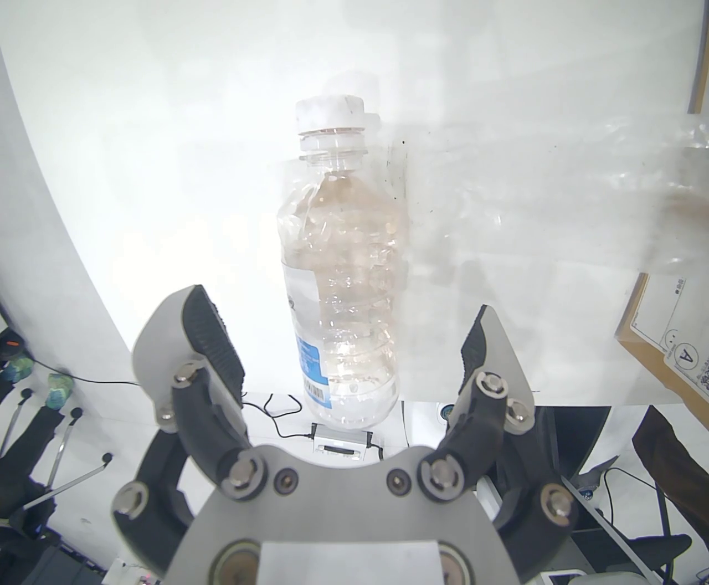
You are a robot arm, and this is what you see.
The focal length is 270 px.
Can you tell how far the spot at (x=538, y=348) is from the camera? Answer: 197mm.
How far would I have to move to get from the spot at (x=75, y=426) to the spot at (x=601, y=106) in a straight line? Answer: 2391mm.
is the spot at (x=605, y=39) behind the spot at (x=310, y=437) depth-wise
(yes/no) Answer: No.
